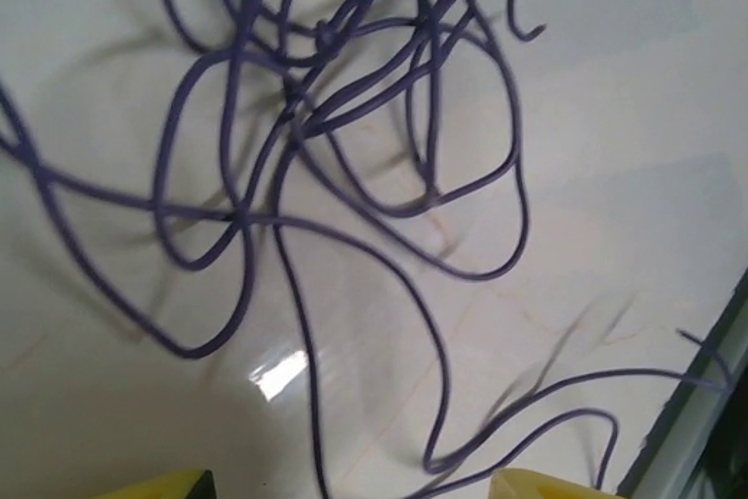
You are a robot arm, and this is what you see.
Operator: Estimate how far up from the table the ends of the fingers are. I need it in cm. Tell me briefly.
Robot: I'd estimate 2 cm.
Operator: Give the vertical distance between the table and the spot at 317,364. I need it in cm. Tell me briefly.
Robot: It's 0 cm up.
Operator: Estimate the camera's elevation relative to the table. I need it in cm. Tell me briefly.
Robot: The camera is at 10 cm.
